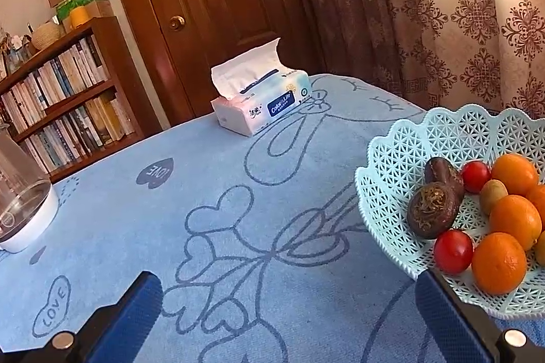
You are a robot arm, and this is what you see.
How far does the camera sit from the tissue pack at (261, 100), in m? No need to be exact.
0.42 metres
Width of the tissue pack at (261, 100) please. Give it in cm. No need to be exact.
14 centimetres
